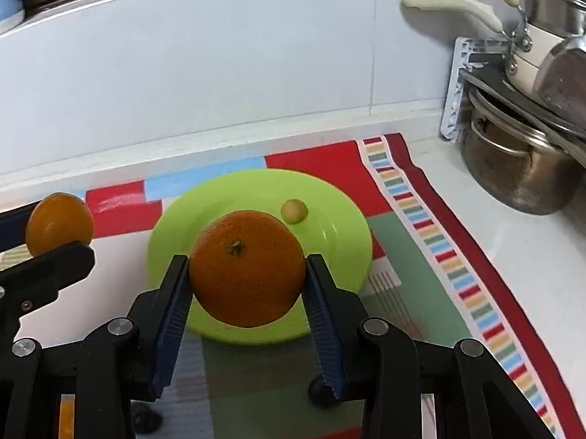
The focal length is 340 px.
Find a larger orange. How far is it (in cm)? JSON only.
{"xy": [246, 259], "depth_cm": 10.1}
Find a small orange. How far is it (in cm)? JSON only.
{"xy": [62, 220], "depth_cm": 12.5}
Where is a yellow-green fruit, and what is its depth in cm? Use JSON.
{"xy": [294, 210], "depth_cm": 34.0}
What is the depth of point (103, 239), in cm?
36.1
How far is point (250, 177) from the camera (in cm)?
39.6
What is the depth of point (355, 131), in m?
0.429
